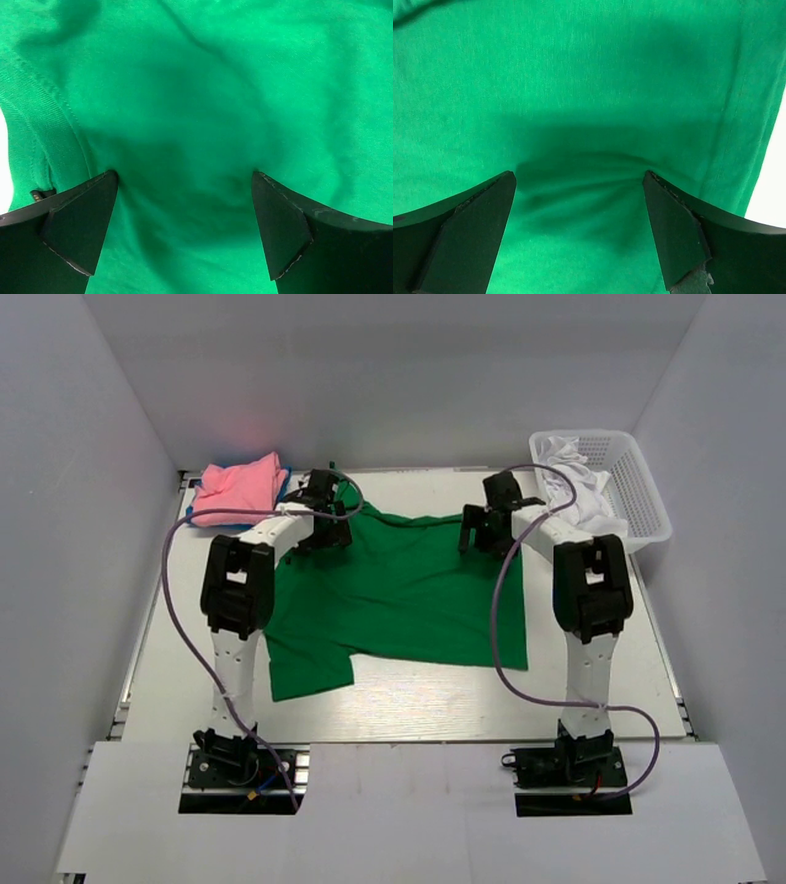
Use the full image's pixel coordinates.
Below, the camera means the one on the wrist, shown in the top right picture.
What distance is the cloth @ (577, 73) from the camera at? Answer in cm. 12.8 cm
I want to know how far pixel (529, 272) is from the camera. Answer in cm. 19.4 cm
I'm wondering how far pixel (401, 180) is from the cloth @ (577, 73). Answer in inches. 5.9 in
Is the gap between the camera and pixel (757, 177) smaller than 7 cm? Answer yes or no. No
